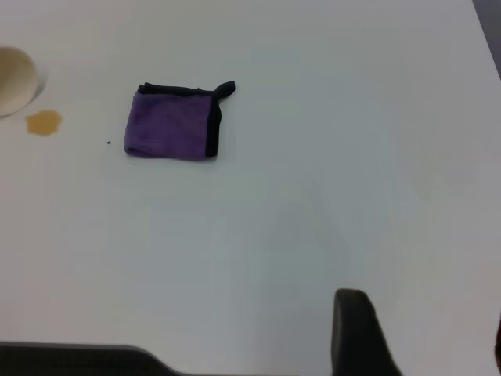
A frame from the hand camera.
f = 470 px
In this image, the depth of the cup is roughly 620 millimeters.
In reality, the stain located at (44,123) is 40 millimeters wide.
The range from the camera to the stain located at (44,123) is 597 millimeters.
